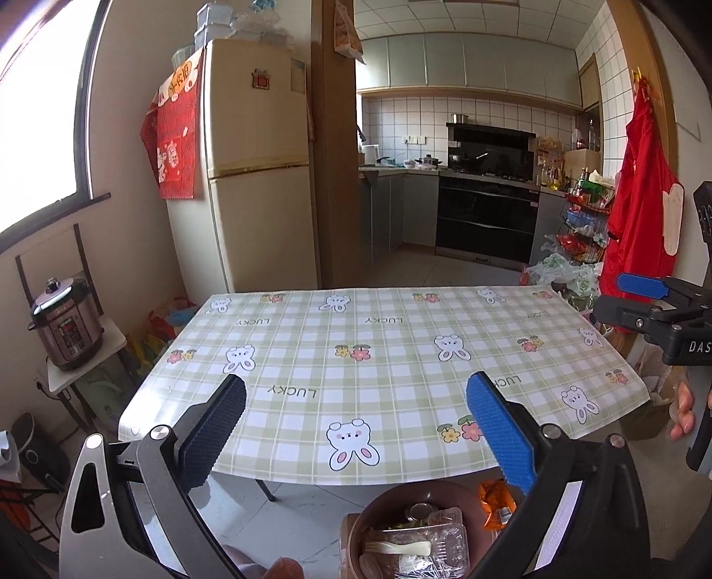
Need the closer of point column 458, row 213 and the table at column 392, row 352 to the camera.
table at column 392, row 352
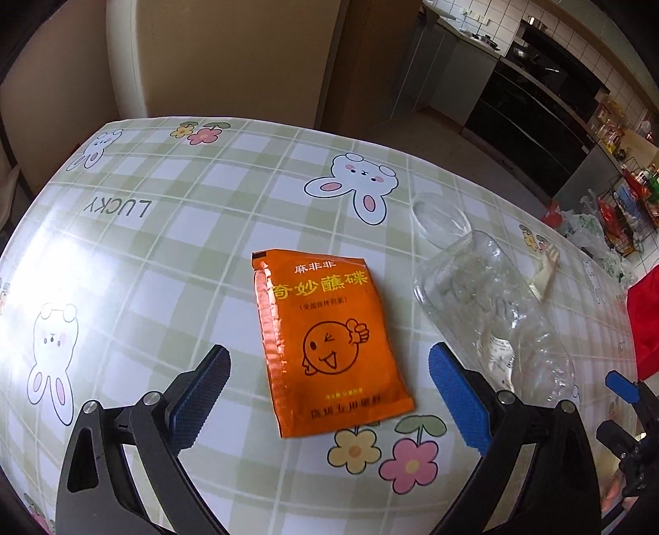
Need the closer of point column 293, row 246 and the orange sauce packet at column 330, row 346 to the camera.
orange sauce packet at column 330, row 346
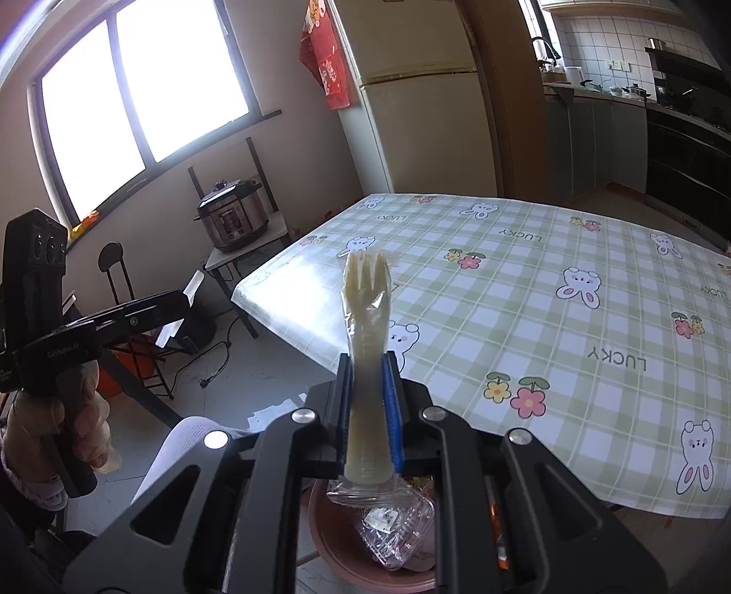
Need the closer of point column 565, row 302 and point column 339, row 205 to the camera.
point column 565, row 302
